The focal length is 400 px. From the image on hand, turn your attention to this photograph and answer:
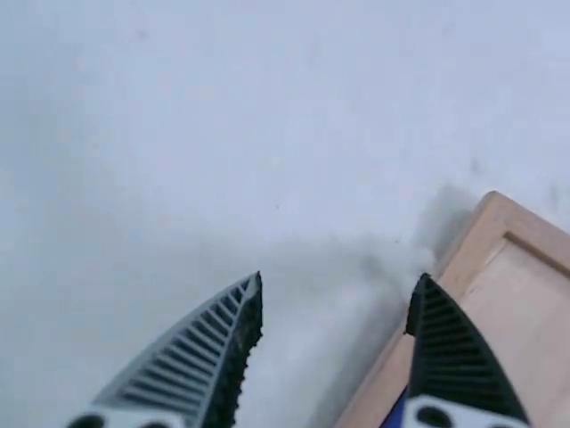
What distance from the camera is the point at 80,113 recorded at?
164 millimetres

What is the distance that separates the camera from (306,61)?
156mm

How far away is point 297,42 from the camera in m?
0.157

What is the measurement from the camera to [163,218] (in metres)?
0.157

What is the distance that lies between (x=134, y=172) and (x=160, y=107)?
0.091 ft

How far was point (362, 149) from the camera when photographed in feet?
0.497

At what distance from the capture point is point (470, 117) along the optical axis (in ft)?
0.488

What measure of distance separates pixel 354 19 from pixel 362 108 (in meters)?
0.035

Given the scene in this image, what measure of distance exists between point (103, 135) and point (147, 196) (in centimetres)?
3.1

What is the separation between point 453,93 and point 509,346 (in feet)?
0.305

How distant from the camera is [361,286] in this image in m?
0.148

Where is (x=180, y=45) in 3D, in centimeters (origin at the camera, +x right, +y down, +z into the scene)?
(-4.2, -6.8, 16.2)

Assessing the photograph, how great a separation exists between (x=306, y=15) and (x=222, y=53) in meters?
0.036

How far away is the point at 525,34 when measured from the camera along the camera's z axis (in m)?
0.149

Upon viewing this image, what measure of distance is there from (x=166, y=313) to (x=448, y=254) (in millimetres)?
107

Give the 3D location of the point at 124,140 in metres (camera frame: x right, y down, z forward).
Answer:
(-0.064, -0.030, 0.161)

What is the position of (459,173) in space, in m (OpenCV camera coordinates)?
(0.064, -0.016, 0.147)

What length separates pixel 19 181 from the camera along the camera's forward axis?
0.165 meters
